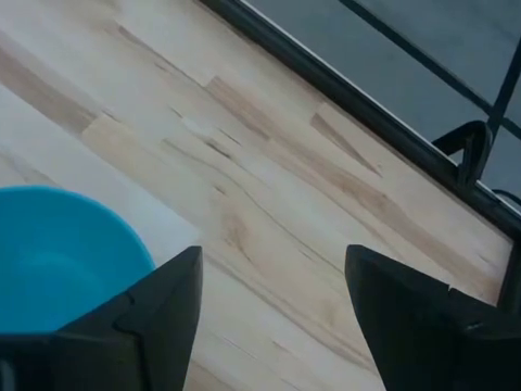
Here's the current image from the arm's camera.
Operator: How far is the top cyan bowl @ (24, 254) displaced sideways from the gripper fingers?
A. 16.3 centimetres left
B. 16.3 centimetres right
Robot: A.
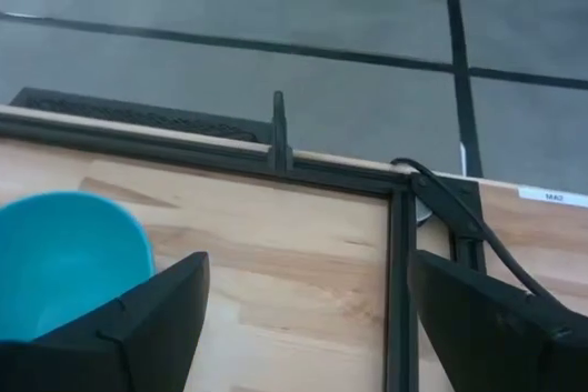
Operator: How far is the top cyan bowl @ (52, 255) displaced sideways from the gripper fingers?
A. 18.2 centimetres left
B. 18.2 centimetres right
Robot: A.
